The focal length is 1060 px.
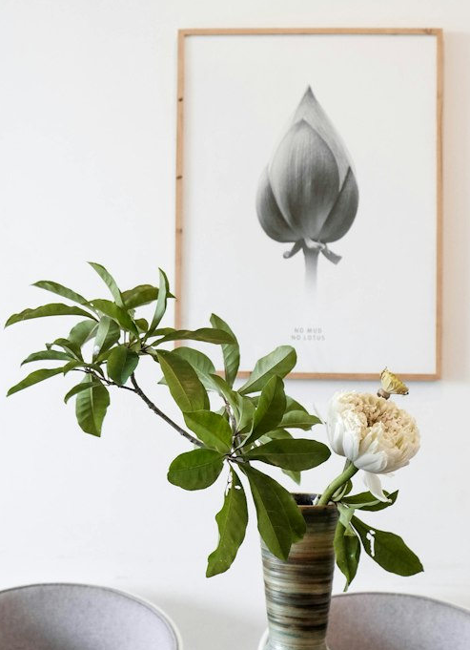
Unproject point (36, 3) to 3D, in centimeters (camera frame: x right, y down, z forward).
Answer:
(-46, -74, 237)

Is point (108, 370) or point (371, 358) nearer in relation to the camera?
point (108, 370)

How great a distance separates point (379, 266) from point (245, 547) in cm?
69

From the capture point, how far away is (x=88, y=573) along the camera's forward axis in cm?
238

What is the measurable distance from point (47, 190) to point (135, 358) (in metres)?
1.27

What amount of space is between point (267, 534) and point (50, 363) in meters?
1.33

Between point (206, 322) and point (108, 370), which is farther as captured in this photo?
point (206, 322)

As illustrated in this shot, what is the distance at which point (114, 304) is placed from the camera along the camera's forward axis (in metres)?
1.19

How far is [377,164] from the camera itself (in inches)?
93.9

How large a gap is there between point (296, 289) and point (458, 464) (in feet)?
1.71

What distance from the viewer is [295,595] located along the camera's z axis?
1292 millimetres

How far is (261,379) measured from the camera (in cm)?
124

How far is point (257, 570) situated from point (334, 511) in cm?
114

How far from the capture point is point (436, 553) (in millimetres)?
2399

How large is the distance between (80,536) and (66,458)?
0.18 m

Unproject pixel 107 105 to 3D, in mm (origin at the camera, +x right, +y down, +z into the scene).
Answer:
(-291, -501, 2377)

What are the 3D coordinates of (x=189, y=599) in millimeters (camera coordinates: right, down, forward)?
(-104, 607, 2387)

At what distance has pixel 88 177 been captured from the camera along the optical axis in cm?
238

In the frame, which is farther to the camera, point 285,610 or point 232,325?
point 232,325

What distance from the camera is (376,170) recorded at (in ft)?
7.82

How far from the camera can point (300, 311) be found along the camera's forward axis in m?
2.38
